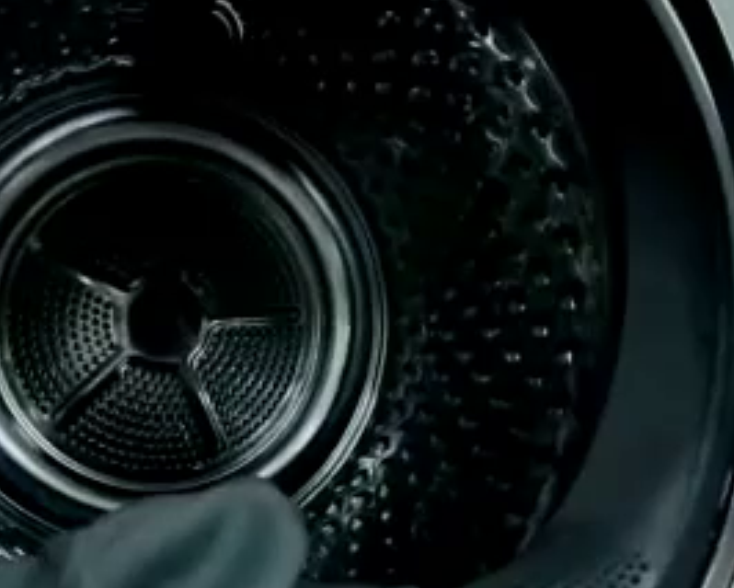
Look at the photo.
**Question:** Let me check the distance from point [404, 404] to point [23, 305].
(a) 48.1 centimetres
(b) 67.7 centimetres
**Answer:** (a) 48.1 centimetres

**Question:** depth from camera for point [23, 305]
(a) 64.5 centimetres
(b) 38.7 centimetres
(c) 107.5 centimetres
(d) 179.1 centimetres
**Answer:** (b) 38.7 centimetres

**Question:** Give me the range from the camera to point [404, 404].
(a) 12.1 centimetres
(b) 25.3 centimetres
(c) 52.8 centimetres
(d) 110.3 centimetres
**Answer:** (c) 52.8 centimetres

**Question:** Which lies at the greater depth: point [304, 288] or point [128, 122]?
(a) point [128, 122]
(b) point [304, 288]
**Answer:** (b) point [304, 288]

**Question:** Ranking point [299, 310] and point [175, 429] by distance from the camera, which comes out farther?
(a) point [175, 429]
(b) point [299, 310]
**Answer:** (b) point [299, 310]

